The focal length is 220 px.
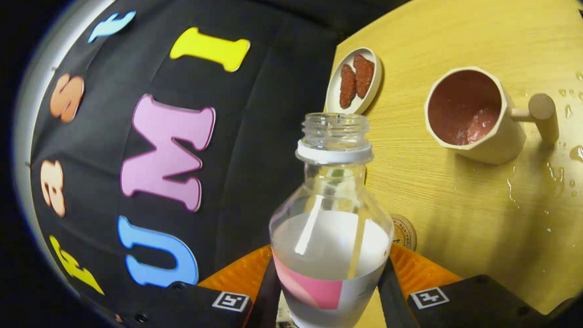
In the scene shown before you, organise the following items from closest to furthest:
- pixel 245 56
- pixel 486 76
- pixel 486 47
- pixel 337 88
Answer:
1. pixel 486 76
2. pixel 486 47
3. pixel 337 88
4. pixel 245 56

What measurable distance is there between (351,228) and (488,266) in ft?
0.719

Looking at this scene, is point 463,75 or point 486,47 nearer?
point 463,75

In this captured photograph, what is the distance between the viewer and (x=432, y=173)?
0.839 ft

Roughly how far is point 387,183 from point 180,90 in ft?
2.290

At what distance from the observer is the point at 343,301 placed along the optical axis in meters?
0.091

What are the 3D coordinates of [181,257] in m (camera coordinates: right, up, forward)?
(-0.388, -0.356, 0.598)

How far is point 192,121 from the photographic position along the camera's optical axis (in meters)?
0.640

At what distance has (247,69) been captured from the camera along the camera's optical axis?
0.697m

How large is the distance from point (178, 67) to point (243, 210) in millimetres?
610

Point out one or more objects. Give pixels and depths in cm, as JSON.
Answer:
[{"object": "round wooden table", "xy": [484, 219], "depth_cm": 16.4}, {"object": "faceted cup", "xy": [474, 115], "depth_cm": 17.1}, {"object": "small oval dish", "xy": [353, 82], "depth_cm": 46.7}, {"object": "round coaster", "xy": [405, 232], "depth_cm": 26.8}]

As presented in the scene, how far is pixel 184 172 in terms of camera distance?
627mm

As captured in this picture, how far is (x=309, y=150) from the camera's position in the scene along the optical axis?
88 mm

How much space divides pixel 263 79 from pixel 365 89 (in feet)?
1.393

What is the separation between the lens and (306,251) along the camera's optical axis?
0.087m

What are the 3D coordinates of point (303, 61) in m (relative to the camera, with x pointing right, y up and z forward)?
(0.031, 0.459, 0.762)

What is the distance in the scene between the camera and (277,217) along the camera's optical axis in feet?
0.344

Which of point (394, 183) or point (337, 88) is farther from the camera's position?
point (337, 88)
